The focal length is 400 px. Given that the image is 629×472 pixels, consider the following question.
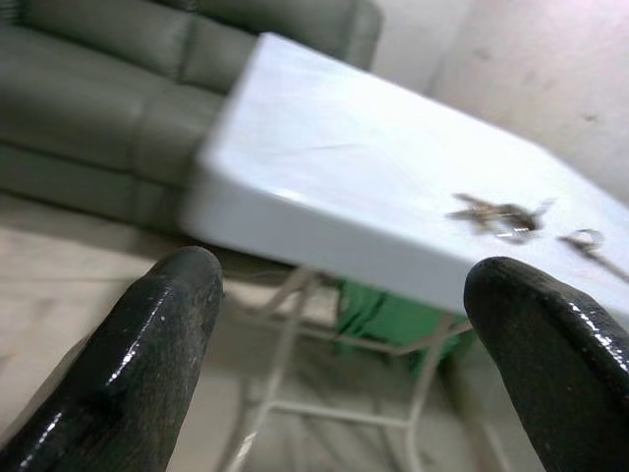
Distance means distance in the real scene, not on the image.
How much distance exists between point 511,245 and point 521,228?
0.173 feet

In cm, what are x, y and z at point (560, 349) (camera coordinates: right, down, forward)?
(4.1, 2.0, 6.8)

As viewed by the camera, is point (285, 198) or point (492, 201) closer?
point (285, 198)

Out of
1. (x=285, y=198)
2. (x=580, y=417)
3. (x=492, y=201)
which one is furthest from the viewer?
(x=492, y=201)

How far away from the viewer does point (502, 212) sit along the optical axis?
354 millimetres

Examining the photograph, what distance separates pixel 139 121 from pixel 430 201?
85.7cm

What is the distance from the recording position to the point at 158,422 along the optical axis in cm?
6.7

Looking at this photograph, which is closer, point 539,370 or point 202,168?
point 539,370

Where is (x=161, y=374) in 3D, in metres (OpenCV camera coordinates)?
(-0.026, 0.023, 0.066)

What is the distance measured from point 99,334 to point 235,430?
890mm

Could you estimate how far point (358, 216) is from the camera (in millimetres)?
231

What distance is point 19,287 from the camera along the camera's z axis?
89.7 centimetres

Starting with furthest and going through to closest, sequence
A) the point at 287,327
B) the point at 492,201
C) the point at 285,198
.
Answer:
1. the point at 287,327
2. the point at 492,201
3. the point at 285,198

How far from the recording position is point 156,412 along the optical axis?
6.6 centimetres

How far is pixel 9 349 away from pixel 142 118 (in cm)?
57.4

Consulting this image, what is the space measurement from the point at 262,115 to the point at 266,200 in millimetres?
142

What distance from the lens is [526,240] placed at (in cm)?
32.5

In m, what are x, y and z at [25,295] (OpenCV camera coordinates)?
(-0.665, 0.137, 0.889)

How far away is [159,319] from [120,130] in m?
1.013

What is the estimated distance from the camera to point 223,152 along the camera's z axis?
238mm

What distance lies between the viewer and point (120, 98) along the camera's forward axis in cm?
94.5

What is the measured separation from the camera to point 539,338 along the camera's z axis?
7.3 cm

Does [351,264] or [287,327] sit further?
[287,327]
